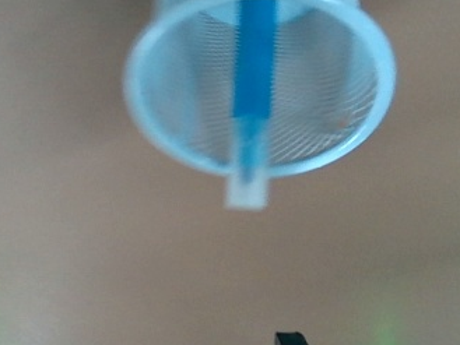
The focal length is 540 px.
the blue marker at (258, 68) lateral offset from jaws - right by 5.3 cm
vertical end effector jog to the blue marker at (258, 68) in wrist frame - up by 8.4 cm
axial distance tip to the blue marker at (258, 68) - 6.1 cm
